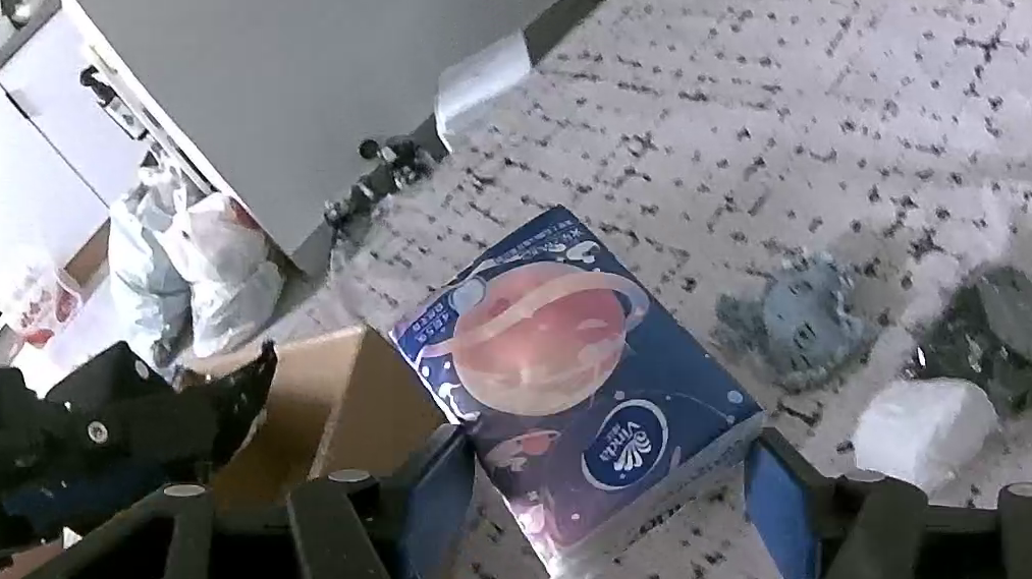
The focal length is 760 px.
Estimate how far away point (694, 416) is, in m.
0.122
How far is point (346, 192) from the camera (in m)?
1.447
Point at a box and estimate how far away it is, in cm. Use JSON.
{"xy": [596, 412], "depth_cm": 12.6}
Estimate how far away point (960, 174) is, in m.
0.346
